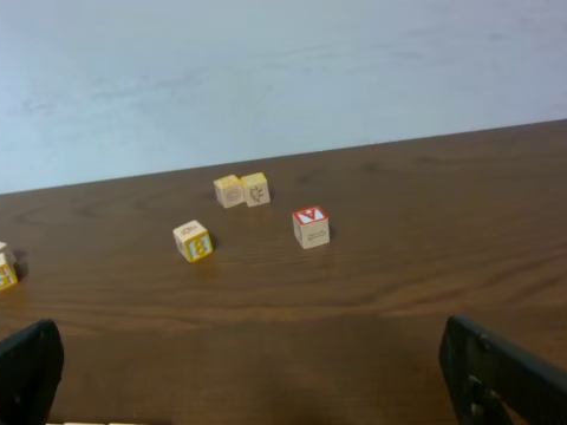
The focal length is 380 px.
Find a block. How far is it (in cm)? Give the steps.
Location: (190, 234)
Edge pixels: (185, 225), (202, 257)
Apparent size = √((202 - 185)² + (257 - 225)²) = 36 px
Actual size ≈ 4.0 cm
Distance = focal length · actual size / apparent size = 380 · 4.0 / 36 = 42.2 cm
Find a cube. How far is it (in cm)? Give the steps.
Location: (253, 182)
Edge pixels: (252, 175), (259, 205)
Apparent size = √((259 - 252)² + (205 - 175)²) = 31 px
Actual size ≈ 3.8 cm
Distance = focal length · actual size / apparent size = 380 · 3.8 / 31 = 46.6 cm
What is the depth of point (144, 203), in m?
0.555
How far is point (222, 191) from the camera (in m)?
0.482
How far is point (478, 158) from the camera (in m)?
0.491
